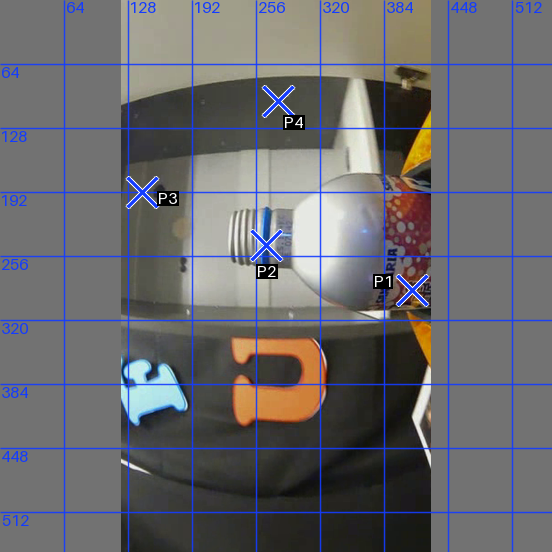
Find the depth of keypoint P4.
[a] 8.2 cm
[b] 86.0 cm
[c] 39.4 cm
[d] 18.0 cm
[c] 39.4 cm
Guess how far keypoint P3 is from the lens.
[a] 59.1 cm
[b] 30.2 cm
[a] 59.1 cm
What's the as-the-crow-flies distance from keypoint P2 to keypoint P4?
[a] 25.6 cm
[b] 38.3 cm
[b] 38.3 cm
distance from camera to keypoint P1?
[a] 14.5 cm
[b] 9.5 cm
[b] 9.5 cm
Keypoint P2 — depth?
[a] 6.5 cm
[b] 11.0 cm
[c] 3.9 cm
[b] 11.0 cm
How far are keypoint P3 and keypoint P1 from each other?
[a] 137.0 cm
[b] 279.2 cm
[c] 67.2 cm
[c] 67.2 cm
